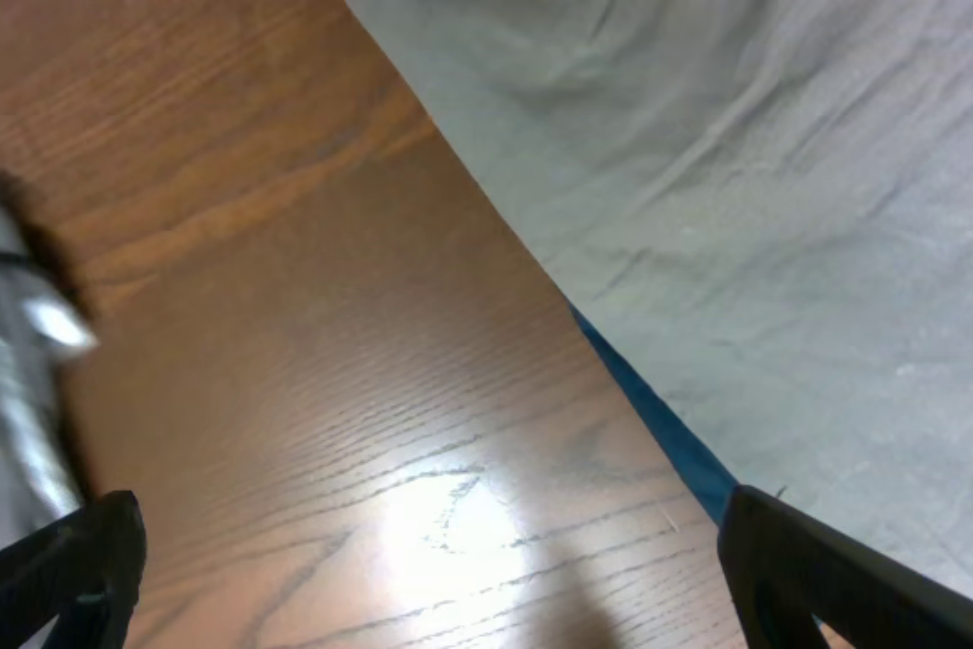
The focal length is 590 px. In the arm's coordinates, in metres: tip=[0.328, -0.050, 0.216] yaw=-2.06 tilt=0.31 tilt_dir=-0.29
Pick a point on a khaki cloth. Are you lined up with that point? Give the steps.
Khaki cloth: at (757, 215)
Where the gripper would land: (455, 334)
Gap right in the image ≈ 0.153 m
Gap up in the image ≈ 0.066 m
Image right, in the arm's axes = (cos(yaw), sin(yaw)) = (cos(-2.06), sin(-2.06)) = (-0.470, -0.883)
Image up, in the arm's axes = (-sin(yaw), cos(yaw)) = (0.883, -0.470)
Move = gap right * image right + gap up * image up = 0.153 * (-0.470, -0.883) + 0.066 * (0.883, -0.470) = (-0.014, -0.166) m
Target = tip + move = (0.328, -0.050) + (-0.014, -0.166) = (0.314, -0.216) m
Length of the move = sqrt((-0.014)^2 + (-0.166)^2) = 0.167 m
Lined up (within 0.02 m)? 0.167 >= 0.02, so no
